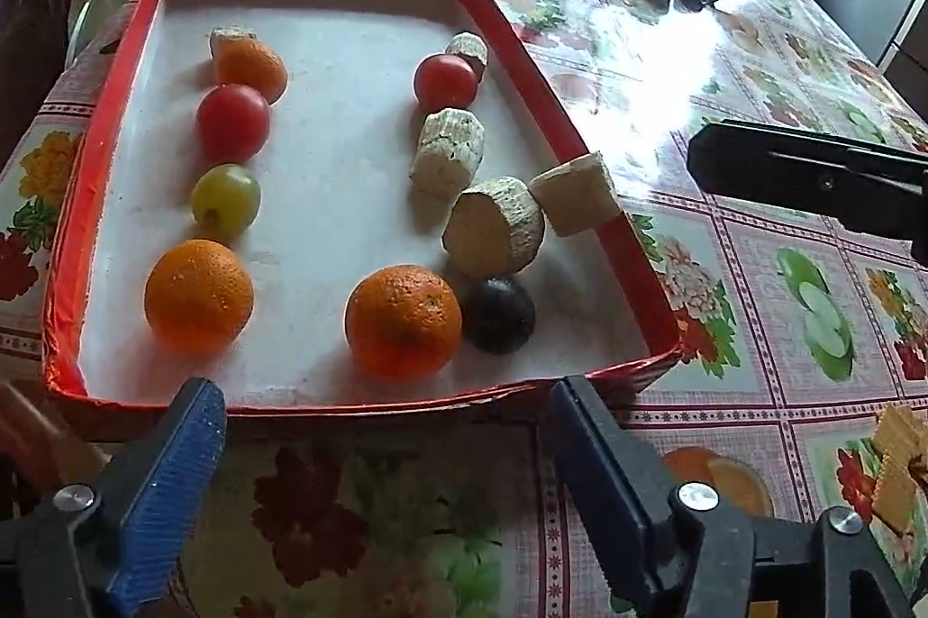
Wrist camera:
If every pixel's x were replaced by width minus x, which side would the red tray near (x=93, y=151) land on, left or right?
Answer: right
If the centre marker had to be moved to sit on the red tray near (x=93, y=151), should the marker go right or left?
Answer: left
